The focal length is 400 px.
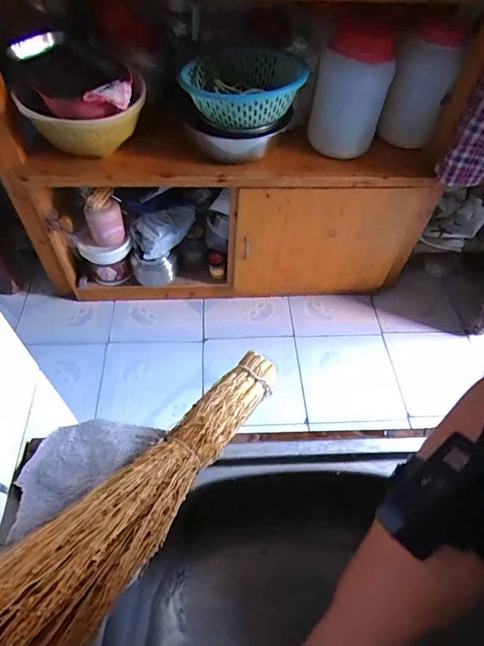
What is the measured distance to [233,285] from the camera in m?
1.299

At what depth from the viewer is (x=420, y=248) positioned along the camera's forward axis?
128.4 centimetres

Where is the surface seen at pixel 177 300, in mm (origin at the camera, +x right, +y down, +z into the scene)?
(-209, -73, 1305)

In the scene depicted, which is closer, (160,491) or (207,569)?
(160,491)

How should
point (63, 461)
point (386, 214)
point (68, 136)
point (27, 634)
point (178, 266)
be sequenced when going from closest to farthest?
point (27, 634) → point (63, 461) → point (68, 136) → point (386, 214) → point (178, 266)

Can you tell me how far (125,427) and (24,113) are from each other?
31.10 inches

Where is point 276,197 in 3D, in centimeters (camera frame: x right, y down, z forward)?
(8.7, -31.4, 100.6)

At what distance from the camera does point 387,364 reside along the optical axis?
4.173 feet

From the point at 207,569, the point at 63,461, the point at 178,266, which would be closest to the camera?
the point at 63,461

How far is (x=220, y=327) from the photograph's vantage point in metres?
1.276

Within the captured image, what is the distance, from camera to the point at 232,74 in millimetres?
1020

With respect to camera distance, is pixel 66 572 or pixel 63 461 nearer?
pixel 66 572

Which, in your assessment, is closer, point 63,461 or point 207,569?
point 63,461

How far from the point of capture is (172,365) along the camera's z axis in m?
1.198

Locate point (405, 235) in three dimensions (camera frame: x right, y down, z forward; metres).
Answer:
(0.485, -0.260, 1.188)

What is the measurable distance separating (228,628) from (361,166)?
0.985 meters

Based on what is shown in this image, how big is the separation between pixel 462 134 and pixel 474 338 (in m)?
0.650

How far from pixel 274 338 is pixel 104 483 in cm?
100.9

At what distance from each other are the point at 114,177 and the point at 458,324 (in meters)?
1.128

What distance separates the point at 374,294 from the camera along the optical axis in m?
1.379

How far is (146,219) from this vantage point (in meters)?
1.129

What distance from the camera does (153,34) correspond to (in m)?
0.901

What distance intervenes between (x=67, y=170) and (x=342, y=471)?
872 millimetres
